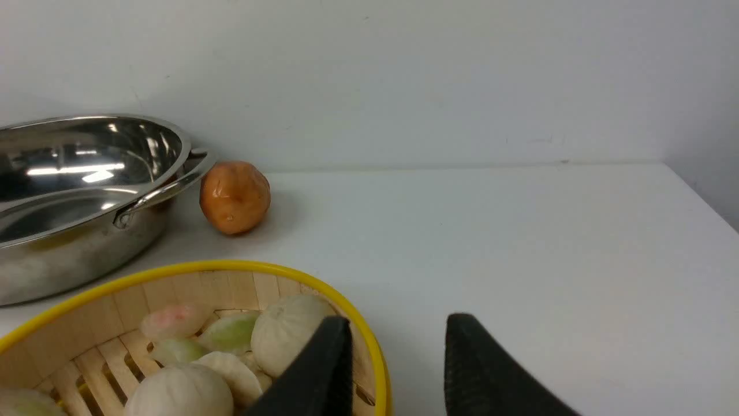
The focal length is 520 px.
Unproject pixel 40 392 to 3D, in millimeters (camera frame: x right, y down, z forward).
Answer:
(-190, 98, 293)

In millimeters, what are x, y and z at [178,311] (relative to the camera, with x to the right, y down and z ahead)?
(-132, 61, 343)

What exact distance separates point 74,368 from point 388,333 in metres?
0.196

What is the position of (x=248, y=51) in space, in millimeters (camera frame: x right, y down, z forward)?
(-138, -173, 548)

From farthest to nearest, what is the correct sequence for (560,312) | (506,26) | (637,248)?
(506,26), (637,248), (560,312)

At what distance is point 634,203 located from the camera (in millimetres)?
509

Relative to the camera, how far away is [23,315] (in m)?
0.404

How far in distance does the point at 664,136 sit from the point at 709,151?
0.184 ft

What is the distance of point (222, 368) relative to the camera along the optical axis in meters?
0.284

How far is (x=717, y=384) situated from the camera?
31.3 centimetres

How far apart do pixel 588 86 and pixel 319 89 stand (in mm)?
283

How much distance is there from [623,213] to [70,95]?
594 mm

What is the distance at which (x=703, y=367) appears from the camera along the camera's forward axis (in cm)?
32.4

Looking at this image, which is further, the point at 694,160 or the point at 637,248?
the point at 694,160

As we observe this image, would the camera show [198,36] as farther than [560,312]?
Yes

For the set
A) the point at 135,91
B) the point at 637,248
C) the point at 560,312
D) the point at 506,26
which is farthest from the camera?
the point at 135,91

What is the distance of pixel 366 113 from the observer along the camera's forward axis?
1.902 ft

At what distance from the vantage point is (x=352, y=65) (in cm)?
55.1

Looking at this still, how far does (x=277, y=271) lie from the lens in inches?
13.60

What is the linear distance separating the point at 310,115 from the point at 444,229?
0.211 meters

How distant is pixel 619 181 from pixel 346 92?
0.998 feet

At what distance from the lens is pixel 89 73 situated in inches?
22.41
